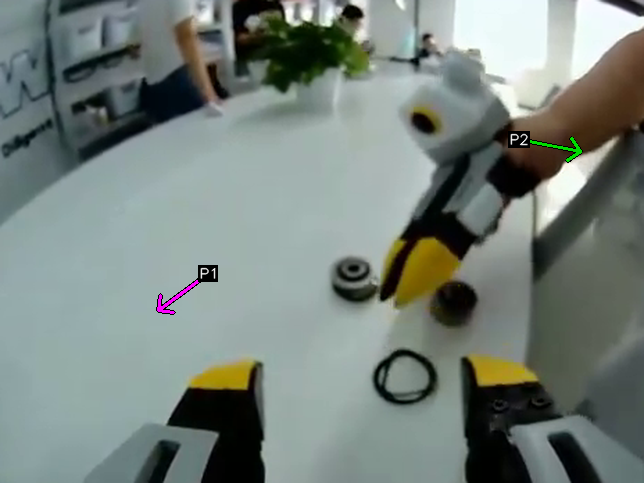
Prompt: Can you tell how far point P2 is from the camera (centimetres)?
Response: I'd estimate 18 centimeters.

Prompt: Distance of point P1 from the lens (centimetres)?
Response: 27 centimeters or so.

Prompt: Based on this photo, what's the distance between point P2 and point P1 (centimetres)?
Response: approx 44 centimeters

